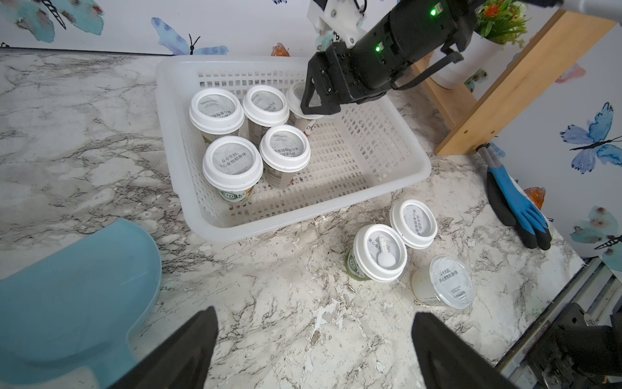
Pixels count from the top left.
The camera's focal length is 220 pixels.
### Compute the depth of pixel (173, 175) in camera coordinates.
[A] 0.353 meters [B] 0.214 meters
[B]

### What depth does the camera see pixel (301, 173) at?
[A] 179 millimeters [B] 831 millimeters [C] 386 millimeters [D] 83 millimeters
[C]

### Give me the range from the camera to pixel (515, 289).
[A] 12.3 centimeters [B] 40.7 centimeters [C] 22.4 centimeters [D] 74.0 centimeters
[B]

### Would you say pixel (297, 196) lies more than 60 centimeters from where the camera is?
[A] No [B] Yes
[A]

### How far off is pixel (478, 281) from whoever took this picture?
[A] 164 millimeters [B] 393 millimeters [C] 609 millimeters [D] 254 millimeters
[B]

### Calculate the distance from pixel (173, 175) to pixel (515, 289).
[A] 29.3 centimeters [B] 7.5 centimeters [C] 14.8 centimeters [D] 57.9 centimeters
[D]

